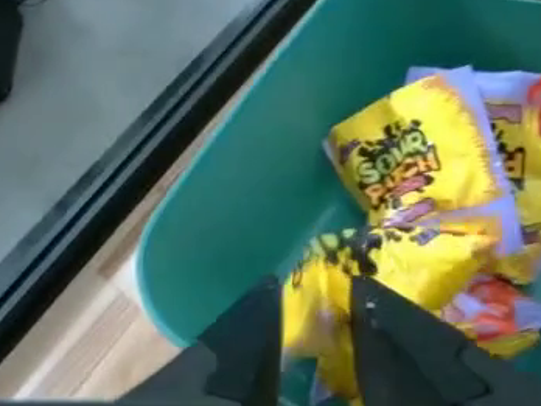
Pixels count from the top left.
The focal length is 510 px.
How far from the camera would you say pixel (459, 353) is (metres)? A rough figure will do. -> 0.07 m.
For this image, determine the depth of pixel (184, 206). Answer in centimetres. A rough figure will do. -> 19 cm.
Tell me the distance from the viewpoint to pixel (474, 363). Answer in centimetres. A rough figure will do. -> 7 cm.
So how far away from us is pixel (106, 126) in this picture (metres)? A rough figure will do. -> 1.69 m.
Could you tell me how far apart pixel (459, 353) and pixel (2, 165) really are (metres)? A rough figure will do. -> 1.94 m.
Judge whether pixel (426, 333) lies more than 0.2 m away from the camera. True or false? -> False.
